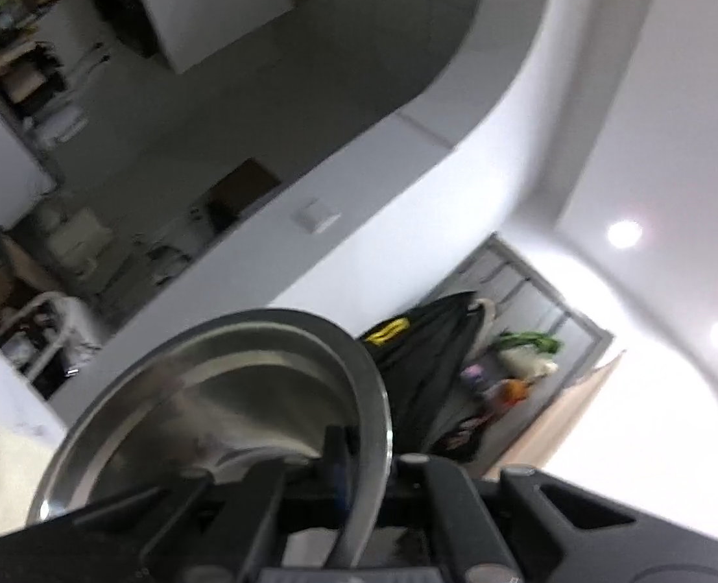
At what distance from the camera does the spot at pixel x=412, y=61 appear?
201.5 cm

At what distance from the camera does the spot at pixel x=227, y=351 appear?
16.9 cm

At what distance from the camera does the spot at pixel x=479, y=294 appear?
212.5 cm

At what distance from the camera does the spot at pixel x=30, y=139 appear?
152.0 cm

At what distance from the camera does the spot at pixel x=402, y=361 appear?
181.8 cm

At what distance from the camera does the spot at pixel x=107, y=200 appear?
249.3 cm

